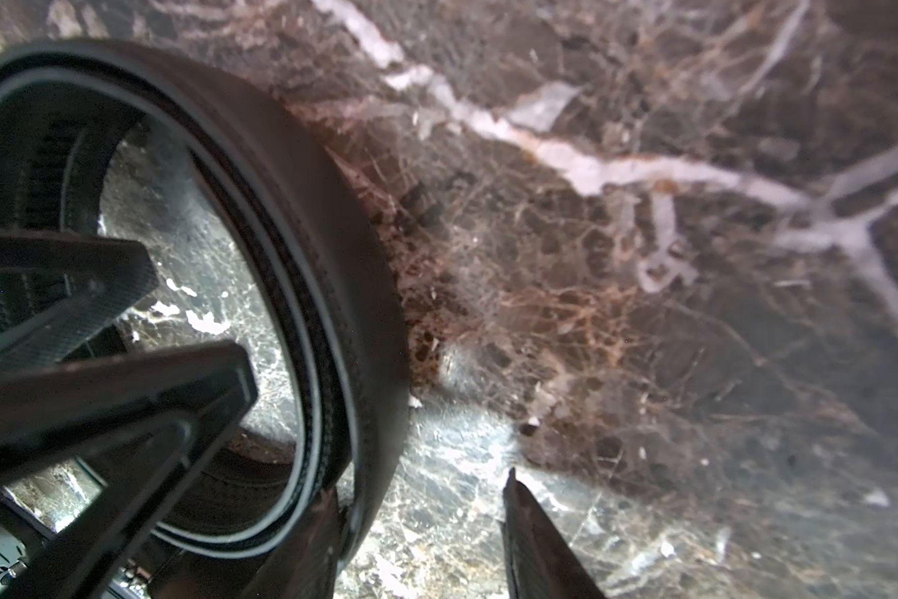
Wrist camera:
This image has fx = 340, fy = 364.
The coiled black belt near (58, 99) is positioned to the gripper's left.
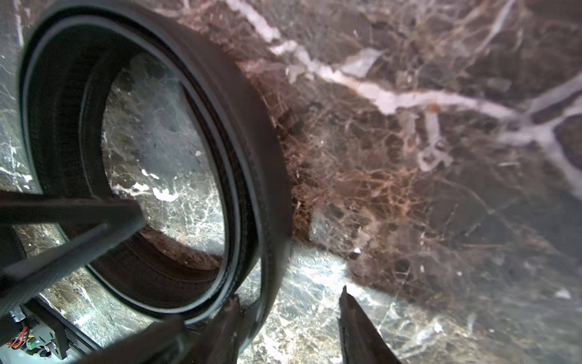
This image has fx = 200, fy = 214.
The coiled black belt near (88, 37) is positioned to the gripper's left.
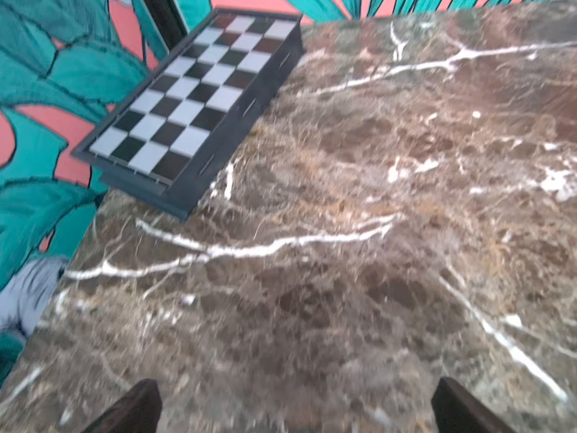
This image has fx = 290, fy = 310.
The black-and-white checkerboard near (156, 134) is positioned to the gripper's left.
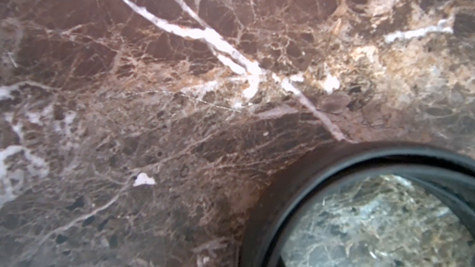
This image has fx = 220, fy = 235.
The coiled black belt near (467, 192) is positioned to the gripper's right.
